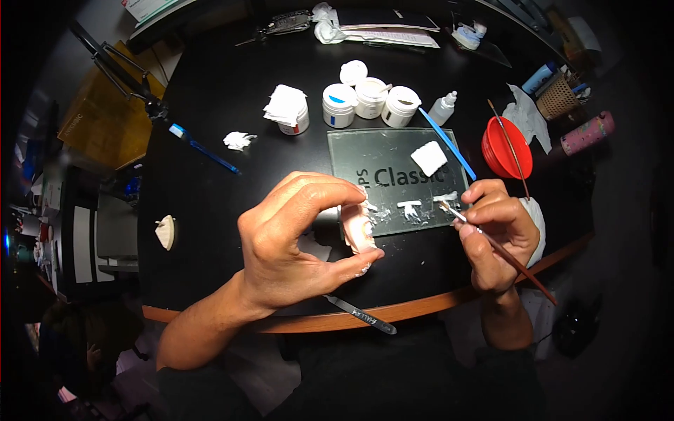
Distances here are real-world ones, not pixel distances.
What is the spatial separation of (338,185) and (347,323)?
19.0cm

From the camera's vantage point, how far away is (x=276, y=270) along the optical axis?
0.144 m

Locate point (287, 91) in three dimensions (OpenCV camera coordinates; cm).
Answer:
(-6.0, -16.0, 23.5)

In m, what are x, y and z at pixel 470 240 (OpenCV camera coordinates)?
(0.116, 0.020, 0.159)

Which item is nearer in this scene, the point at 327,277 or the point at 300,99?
the point at 327,277

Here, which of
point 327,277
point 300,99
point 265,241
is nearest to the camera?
point 265,241

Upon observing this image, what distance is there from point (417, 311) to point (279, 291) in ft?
0.639

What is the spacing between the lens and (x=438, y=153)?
0.897 ft

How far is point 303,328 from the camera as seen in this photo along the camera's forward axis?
0.811 feet

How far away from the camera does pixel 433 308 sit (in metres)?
0.254

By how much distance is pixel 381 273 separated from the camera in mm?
269

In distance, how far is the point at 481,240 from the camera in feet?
0.490

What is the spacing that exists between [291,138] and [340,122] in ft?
0.242

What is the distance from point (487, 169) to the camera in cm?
29.2

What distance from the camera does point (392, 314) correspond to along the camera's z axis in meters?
0.254

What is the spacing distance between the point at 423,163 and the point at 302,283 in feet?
0.740

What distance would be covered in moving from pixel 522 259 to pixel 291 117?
29.1 centimetres

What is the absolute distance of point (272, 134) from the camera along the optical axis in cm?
29.2

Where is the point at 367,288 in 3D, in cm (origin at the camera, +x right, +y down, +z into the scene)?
(4.1, 9.2, 26.8)

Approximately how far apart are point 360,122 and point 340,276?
0.234 m

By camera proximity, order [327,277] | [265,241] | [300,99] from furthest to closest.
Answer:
[300,99] > [327,277] > [265,241]

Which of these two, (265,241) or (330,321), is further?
(330,321)
